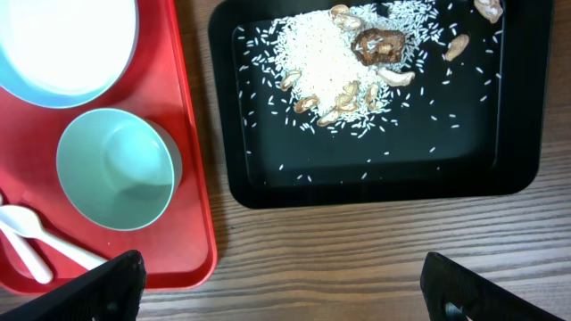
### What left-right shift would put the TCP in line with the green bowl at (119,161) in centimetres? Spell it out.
Eighteen centimetres to the left.

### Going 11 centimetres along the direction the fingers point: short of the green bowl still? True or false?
True.

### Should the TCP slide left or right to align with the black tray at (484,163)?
Right.

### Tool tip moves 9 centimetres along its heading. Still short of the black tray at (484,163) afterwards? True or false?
True.

